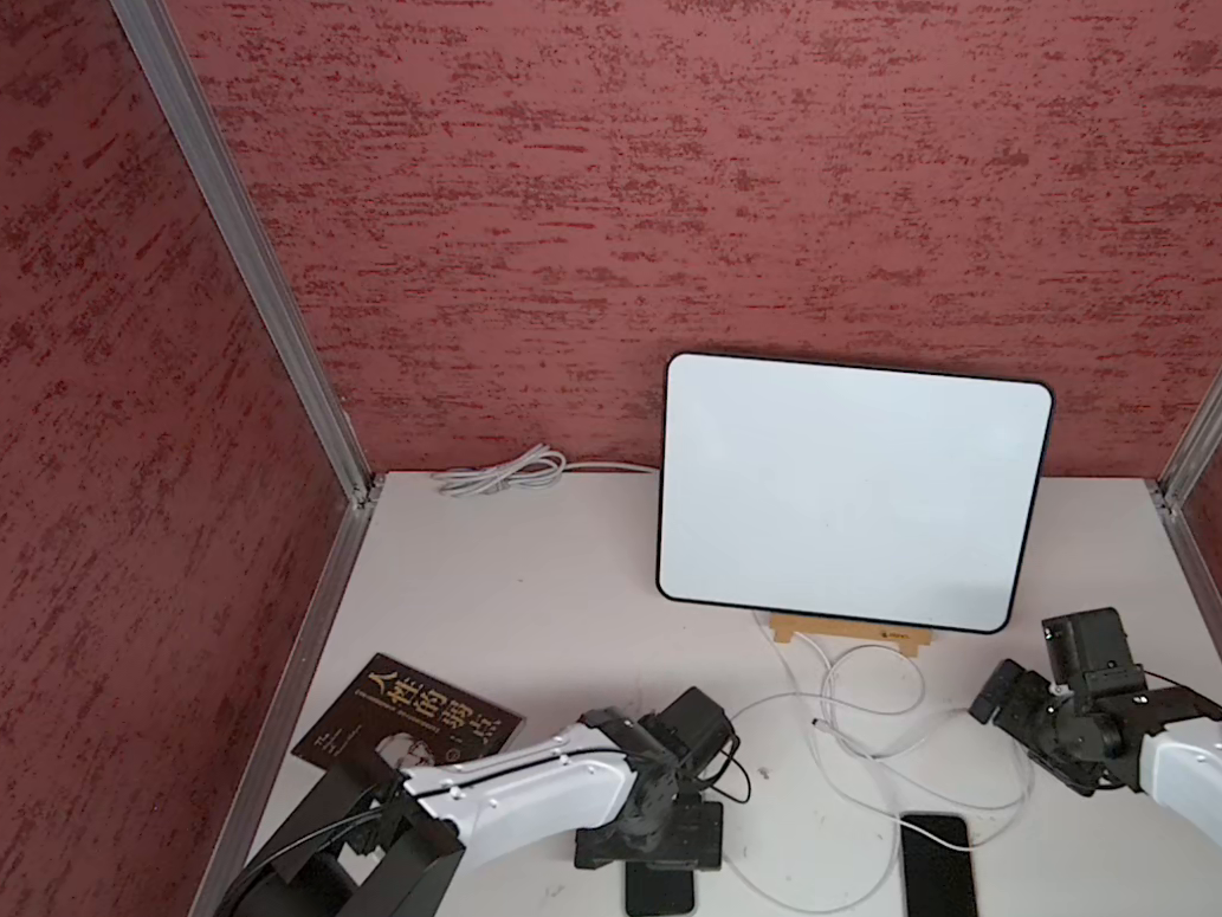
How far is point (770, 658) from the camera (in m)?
1.044
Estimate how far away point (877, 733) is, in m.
0.974
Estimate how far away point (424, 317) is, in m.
1.063
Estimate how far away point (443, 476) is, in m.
1.209
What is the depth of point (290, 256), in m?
1.001
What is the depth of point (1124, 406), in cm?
117.8
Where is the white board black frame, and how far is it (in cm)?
(899, 496), 96.7 cm
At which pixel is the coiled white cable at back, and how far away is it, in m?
(458, 482), 1.195 m
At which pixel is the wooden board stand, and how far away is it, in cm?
(909, 638), 101.1 cm
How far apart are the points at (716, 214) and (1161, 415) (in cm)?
68.2
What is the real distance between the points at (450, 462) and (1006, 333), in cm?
78.3
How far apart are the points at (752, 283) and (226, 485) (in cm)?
64.2
